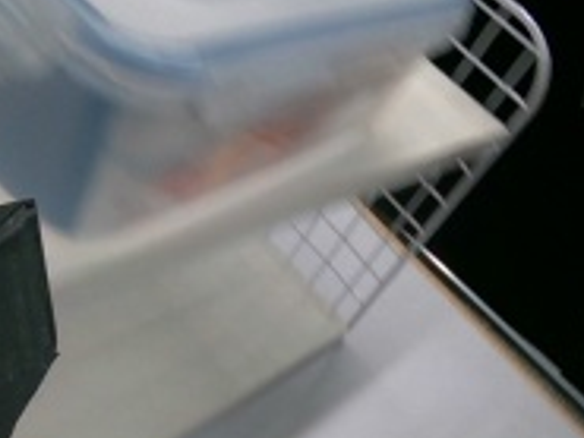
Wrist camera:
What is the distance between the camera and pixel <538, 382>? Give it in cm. I'd say 58.9 cm.
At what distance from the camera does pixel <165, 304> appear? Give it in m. I'd say 0.442 m.
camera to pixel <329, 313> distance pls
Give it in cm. 51.4 cm or so.
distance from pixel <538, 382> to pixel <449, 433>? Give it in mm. About 138 mm apart.
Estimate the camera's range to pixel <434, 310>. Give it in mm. 589 mm from the camera.
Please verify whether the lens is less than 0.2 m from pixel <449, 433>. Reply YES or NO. NO
